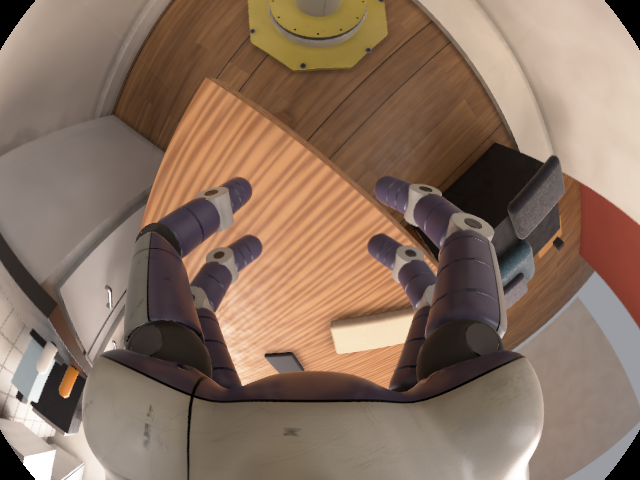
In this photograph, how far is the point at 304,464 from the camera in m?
0.021

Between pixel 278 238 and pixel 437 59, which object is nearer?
pixel 278 238

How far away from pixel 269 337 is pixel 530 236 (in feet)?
3.858

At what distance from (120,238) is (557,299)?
182.61 inches

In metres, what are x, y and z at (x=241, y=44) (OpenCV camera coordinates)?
(-0.335, -0.833, 0.657)

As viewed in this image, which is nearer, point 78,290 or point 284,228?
point 284,228

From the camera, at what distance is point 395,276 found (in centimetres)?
19.1

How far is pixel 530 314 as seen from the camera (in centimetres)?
198.6

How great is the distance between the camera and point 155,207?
0.946 ft

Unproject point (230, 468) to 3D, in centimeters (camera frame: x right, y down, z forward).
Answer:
(-1.4, 3.5, 2.0)

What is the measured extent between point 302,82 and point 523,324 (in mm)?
3782

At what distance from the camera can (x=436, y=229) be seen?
123 millimetres

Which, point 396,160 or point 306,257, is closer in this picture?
point 306,257

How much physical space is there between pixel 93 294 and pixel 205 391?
0.969 metres

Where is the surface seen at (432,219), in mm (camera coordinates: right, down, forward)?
(70, -13, 127)

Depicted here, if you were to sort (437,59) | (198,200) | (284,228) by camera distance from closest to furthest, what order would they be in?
(198,200), (284,228), (437,59)

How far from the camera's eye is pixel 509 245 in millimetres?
759

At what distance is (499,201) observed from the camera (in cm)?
73.7

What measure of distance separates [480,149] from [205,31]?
4.852ft

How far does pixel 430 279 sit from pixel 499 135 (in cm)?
130.9

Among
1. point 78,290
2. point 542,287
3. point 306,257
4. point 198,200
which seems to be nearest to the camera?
point 198,200

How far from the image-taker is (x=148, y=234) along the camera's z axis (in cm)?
9.3

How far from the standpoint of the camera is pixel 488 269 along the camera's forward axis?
7.2cm
